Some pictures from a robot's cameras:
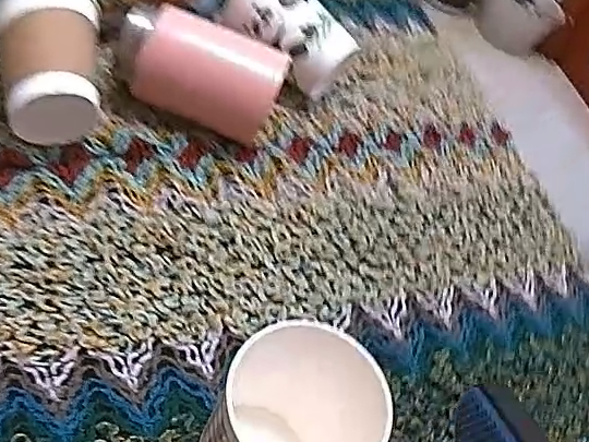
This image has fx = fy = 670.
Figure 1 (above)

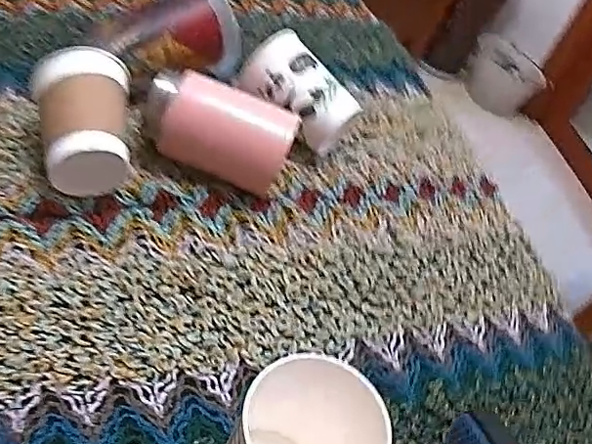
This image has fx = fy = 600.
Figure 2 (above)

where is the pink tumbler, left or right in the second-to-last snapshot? left
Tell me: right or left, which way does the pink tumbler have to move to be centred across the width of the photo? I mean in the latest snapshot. right
